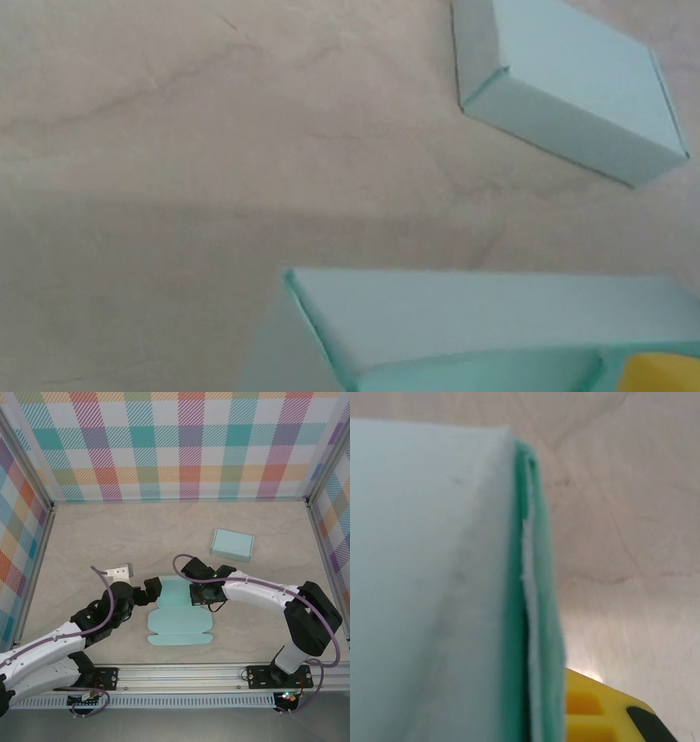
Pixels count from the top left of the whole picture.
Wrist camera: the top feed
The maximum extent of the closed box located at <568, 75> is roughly 17.0 cm.
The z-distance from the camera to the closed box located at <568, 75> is 41.4 cm.
